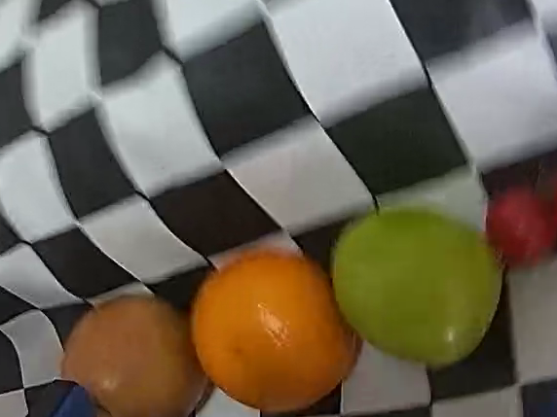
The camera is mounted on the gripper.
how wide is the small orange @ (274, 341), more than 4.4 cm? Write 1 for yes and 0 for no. 1
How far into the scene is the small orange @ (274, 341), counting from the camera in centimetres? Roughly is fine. ~21 cm
